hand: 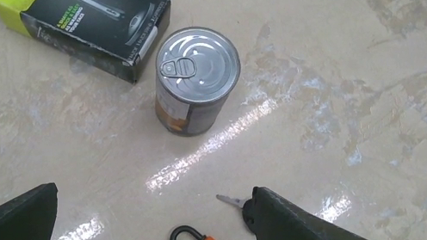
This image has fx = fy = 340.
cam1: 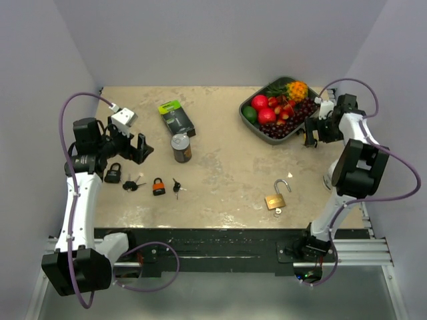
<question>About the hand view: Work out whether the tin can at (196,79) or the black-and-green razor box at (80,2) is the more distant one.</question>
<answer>The black-and-green razor box.</answer>
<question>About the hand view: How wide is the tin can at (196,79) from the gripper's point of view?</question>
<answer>7.1 centimetres.</answer>
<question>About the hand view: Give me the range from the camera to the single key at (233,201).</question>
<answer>36.8 centimetres.</answer>
